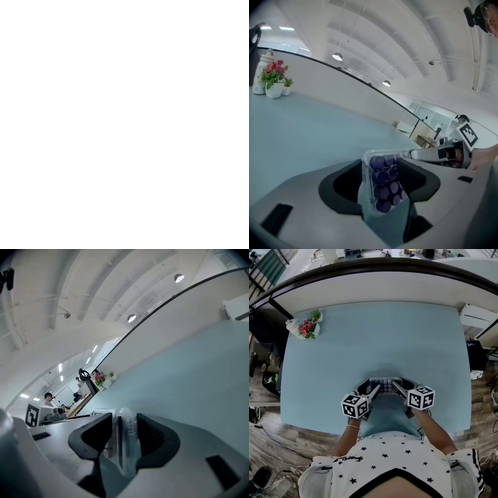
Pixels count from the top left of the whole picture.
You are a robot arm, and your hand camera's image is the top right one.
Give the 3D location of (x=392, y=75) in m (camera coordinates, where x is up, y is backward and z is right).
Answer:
(3.639, -4.663, 1.325)

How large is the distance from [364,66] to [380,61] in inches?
61.31

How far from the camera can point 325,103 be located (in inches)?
17.60

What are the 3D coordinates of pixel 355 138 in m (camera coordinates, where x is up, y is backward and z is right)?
(-0.055, -0.278, -0.070)

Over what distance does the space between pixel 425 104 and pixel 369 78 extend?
15.991ft

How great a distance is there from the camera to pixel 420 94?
132.70 inches

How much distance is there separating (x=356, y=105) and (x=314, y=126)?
39.7 cm

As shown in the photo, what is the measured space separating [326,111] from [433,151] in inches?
18.22

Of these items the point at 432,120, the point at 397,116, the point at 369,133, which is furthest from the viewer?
the point at 432,120

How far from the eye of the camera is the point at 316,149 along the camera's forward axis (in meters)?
0.149

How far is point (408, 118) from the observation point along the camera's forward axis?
92.1 cm

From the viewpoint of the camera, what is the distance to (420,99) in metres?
3.318

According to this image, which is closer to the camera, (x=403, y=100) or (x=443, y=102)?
(x=443, y=102)

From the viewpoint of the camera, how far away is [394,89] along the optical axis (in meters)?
4.974

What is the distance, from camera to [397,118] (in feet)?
2.714

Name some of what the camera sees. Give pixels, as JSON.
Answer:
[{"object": "small white pot", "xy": [273, 91]}, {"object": "calculator", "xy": [383, 183]}, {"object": "white bottle", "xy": [259, 73]}]

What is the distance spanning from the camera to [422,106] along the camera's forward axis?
185.88 inches

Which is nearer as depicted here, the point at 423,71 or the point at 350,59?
the point at 423,71
